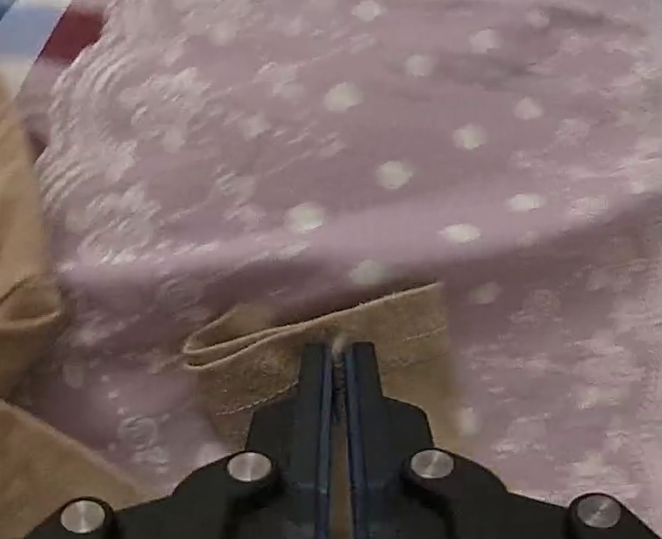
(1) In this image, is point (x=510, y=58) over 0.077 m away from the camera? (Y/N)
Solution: Y
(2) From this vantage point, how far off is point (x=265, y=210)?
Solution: 0.150 m
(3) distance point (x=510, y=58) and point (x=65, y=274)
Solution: 0.168 m
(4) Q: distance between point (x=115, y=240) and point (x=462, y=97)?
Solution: 0.120 m
